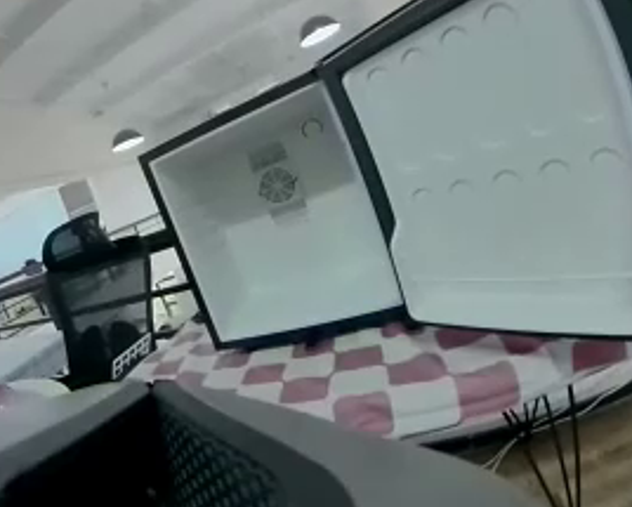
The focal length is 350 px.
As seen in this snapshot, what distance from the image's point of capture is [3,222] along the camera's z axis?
12.614ft

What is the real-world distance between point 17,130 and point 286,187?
521.2 centimetres

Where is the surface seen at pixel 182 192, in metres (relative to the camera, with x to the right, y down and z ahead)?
(-0.295, -0.140, 0.766)

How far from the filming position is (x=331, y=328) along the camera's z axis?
2.524 ft

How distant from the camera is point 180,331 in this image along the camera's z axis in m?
1.011

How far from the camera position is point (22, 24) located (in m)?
2.492

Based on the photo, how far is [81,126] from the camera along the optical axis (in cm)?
469.4

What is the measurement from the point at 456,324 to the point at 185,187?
0.609 meters

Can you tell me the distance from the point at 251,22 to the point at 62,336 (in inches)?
201.50

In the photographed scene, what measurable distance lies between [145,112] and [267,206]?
547.2 centimetres

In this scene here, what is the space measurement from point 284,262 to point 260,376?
343mm

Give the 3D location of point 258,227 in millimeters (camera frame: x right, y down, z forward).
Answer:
(-147, -67, 937)

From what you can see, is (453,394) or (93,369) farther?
(93,369)

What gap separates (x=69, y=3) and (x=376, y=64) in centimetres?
416.4

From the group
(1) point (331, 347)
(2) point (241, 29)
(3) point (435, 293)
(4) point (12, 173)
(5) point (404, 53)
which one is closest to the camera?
(5) point (404, 53)

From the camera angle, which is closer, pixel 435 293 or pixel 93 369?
pixel 435 293

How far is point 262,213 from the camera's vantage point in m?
0.923

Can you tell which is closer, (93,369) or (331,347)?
(331,347)

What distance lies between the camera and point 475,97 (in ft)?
1.511

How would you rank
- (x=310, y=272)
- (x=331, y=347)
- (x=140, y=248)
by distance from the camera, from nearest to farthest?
(x=331, y=347)
(x=310, y=272)
(x=140, y=248)

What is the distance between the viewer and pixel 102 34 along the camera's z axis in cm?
349.6

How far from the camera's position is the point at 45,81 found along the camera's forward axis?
356.4 cm

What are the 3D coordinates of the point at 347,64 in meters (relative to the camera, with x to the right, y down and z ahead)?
(0.064, -0.284, 0.534)
